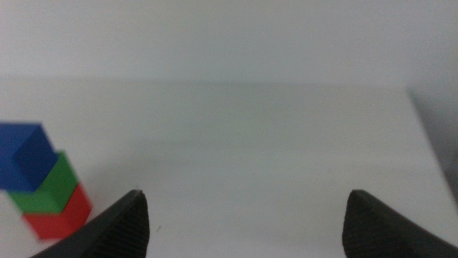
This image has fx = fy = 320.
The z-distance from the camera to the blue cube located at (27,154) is 0.316 meters.
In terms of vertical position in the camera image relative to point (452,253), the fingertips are further up.
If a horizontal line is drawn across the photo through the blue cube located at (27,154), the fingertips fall below it.
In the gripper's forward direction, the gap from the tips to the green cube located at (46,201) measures 0.198 meters.
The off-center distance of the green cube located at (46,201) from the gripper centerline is 0.201 meters to the left.
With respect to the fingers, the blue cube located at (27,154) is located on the left.
